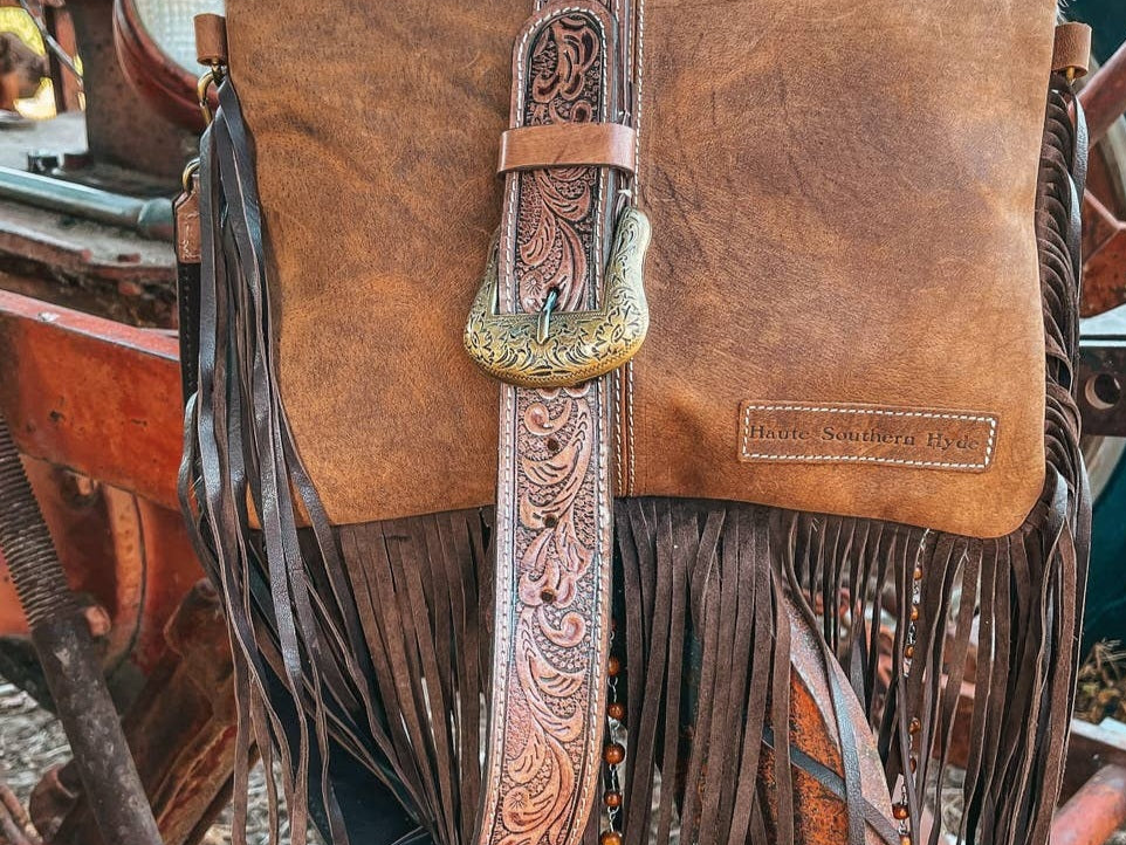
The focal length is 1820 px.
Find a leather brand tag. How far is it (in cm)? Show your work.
Position in the image: (867, 437)
Edges: (737, 431), (995, 441)
Size in pixels = sqrt((995 - 737)^2 + (441 - 431)^2) = 258 px
Actual size ≈ 9.0 cm
Distance = focal length * actual size / size in pixels = 1820 * 9.0 / 258 = 63.5 cm
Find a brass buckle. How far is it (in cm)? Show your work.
Position in the image: (565, 330)
Edges: (480, 365), (643, 283)
Size in pixels = sqrt((643 - 480)^2 + (365 - 283)^2) = 182 px
Actual size ≈ 6.0 cm
Distance = focal length * actual size / size in pixels = 1820 * 6.0 / 182 = 60.0 cm
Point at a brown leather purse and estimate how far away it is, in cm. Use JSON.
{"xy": [646, 437], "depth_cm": 63.7}
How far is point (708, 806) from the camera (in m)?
0.66
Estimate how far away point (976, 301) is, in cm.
62.1
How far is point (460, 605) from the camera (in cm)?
67.2
